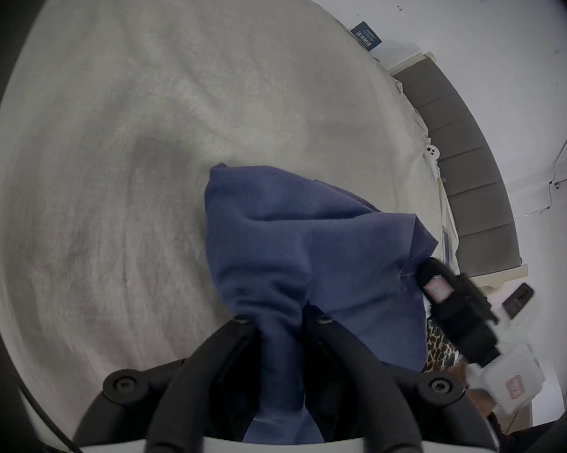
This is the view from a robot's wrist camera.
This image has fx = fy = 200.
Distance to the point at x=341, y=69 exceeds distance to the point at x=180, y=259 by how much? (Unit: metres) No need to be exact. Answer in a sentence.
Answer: Along the optical axis, the point at x=341, y=69 is offset behind the point at x=180, y=259 by 0.19 meters.
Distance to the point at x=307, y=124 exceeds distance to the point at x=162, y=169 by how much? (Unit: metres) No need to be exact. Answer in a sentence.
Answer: Along the optical axis, the point at x=307, y=124 is offset behind the point at x=162, y=169 by 0.08 meters.
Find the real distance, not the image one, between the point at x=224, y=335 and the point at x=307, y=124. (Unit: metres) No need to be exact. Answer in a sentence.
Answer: As the crow flies, the point at x=224, y=335 to the point at x=307, y=124 is 0.17 meters.
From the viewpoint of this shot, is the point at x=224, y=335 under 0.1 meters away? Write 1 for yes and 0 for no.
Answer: 1
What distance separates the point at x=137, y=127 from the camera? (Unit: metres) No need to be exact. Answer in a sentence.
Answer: The camera is separated from the point at x=137, y=127 by 0.08 meters.
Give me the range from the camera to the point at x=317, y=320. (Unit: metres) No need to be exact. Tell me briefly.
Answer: The scene depth at the point at x=317, y=320 is 0.09 meters.
